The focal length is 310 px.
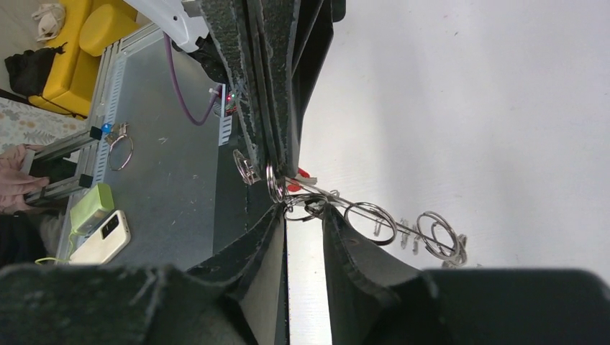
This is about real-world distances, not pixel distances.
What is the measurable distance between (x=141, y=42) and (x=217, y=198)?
56.1 centimetres

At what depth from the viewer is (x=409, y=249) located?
0.366m

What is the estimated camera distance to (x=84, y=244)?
63.7 cm

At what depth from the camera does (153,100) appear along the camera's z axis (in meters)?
0.701

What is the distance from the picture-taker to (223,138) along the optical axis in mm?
560

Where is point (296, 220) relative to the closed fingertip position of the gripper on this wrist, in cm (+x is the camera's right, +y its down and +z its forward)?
(-1.2, 4.6, 29.5)

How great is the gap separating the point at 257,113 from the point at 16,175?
987mm

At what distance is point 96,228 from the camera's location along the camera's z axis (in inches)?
25.47

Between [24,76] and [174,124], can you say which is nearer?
[174,124]

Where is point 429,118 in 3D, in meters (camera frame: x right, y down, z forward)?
(0.163, -0.075, 0.404)

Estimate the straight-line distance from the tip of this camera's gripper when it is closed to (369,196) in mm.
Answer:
272

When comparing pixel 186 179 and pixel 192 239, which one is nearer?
pixel 192 239

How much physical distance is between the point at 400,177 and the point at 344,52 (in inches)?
9.19

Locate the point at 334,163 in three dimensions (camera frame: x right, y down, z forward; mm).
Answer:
(41, -17, 445)

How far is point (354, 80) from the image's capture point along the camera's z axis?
47.5 centimetres

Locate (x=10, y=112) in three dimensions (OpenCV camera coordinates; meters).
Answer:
(-1.871, -0.400, 1.955)

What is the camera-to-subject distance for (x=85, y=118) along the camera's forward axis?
2291 millimetres

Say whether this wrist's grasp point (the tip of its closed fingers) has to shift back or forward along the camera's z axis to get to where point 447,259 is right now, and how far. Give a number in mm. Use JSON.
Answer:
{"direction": "forward", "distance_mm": 192}

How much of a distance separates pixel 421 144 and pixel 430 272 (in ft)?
1.286

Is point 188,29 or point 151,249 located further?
point 151,249

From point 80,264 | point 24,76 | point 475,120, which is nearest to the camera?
point 475,120

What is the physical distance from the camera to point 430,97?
16.21 inches

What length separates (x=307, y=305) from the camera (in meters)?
0.400

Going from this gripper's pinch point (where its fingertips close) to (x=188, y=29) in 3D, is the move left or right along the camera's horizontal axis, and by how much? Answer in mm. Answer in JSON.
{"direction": "left", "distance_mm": 156}

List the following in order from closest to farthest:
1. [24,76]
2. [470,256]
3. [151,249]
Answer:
[470,256], [151,249], [24,76]

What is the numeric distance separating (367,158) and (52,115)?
2.542 metres

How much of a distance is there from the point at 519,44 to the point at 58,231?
1007 mm
